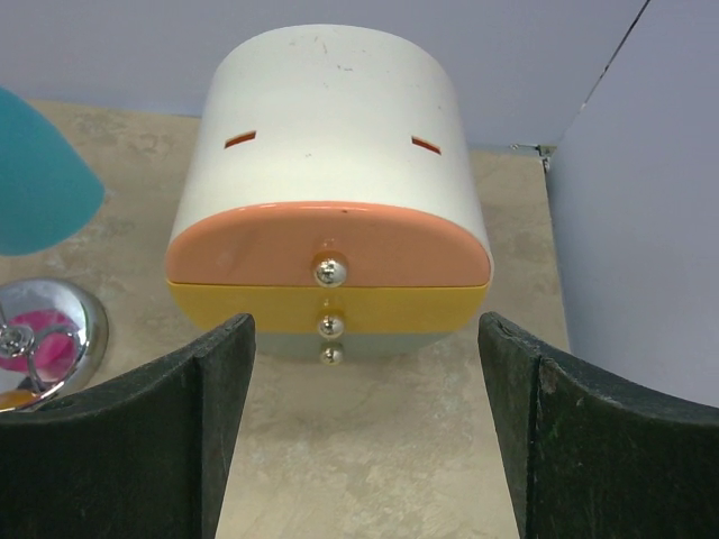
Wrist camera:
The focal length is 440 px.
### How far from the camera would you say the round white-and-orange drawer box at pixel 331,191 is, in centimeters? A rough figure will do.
roughly 24 cm

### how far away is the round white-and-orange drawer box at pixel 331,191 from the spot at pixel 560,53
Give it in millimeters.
roughly 430 mm

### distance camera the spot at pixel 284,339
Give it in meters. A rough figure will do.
roughly 0.38 m

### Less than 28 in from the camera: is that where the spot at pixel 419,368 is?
yes

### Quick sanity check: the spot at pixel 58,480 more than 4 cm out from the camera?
yes

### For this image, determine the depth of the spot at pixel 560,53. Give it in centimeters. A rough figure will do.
roughly 51 cm

